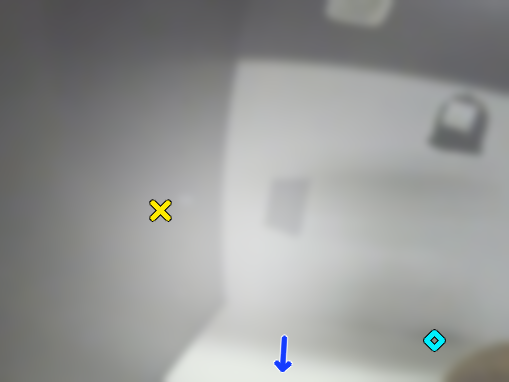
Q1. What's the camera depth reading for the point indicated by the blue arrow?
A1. ~0.251 metres

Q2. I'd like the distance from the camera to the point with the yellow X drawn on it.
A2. ~0.247 metres

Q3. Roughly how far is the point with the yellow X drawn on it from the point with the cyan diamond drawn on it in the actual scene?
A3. ~0.250 metres

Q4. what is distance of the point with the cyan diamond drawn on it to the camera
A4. ~0.289 metres

